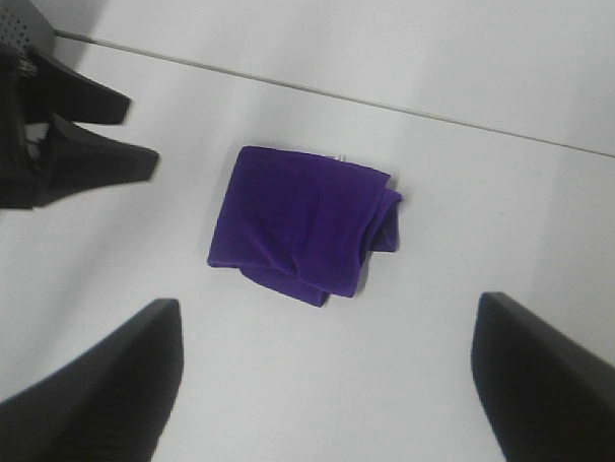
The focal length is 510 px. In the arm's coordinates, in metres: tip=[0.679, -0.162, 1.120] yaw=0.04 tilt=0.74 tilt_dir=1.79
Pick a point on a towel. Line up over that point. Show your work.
Towel: pixel (305, 223)
Spot straight below the gripper: (380, 379)
Gap right in the image: about -0.064 m
Gap up in the image: about 0.142 m
Image right, in the arm's axes = (cos(yaw), sin(yaw)) = (cos(0.04), sin(0.04)) = (0.999, 0.040)
Image up, in the arm's axes = (-sin(yaw), cos(yaw)) = (-0.040, 0.999)
Move = gap right * image right + gap up * image up = -0.064 * (0.999, 0.040) + 0.142 * (-0.040, 0.999) = (-0.070, 0.139) m
Goal = tip + move = (0.679, -0.162) + (-0.070, 0.139) = (0.609, -0.023) m
Length of the move = sqrt((-0.070)^2 + 0.139^2) = 0.156 m
Lined up before the move (within 0.02 m)? 0.156 >= 0.02, so no
